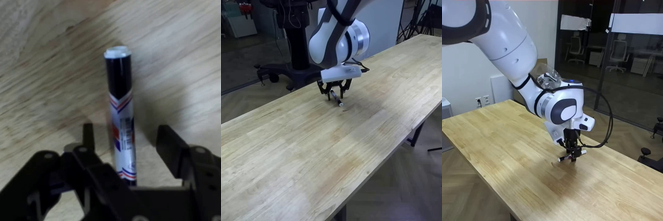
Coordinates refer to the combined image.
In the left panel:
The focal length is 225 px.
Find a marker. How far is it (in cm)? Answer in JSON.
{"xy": [121, 122], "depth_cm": 14.8}
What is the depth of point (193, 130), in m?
0.169
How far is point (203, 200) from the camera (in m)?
0.079
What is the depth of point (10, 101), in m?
0.159
